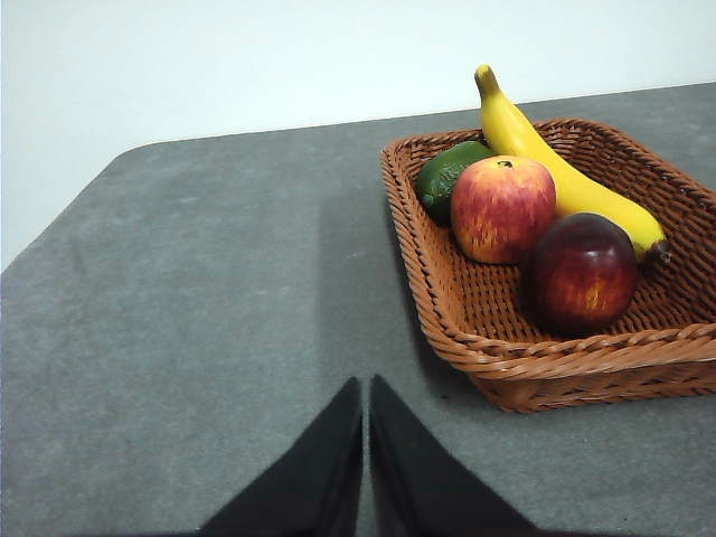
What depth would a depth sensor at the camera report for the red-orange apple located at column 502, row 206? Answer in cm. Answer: 32.1
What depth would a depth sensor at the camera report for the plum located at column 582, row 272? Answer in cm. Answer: 26.3
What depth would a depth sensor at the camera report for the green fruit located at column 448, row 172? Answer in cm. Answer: 38.7
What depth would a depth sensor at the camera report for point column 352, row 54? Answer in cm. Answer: 66.8
